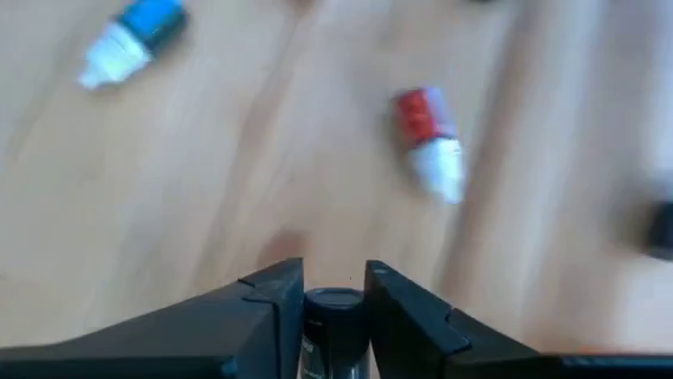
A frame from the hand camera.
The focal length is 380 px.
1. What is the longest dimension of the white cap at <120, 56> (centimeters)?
About 2.7 centimeters
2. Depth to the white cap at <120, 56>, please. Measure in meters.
About 0.145 meters
